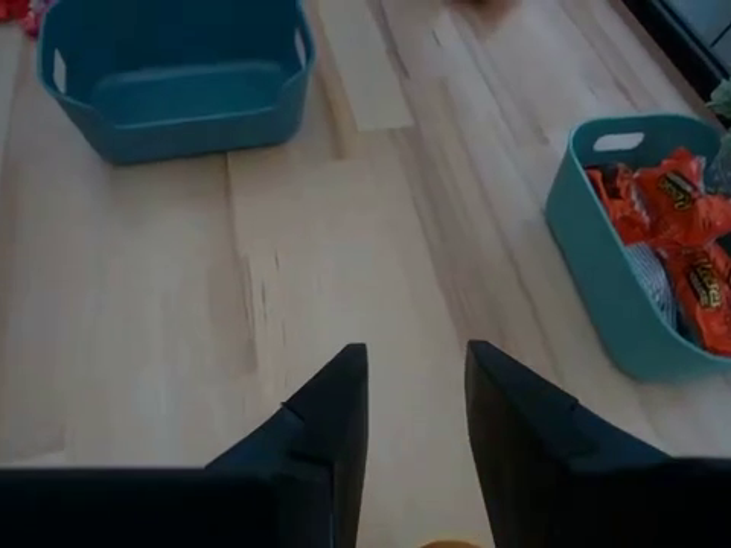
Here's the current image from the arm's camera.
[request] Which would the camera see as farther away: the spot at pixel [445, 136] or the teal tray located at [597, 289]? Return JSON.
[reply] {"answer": "spot at pixel [445, 136]"}
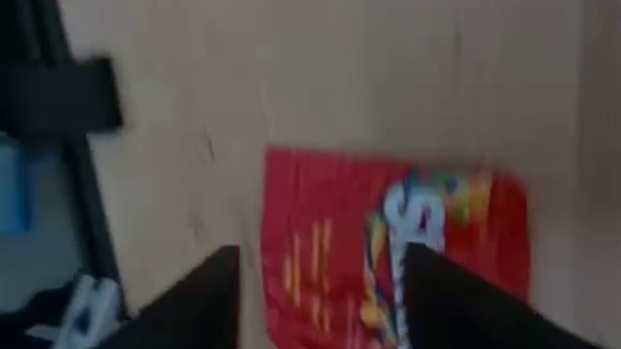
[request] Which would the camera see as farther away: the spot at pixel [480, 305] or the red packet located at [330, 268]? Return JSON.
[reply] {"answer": "red packet located at [330, 268]"}
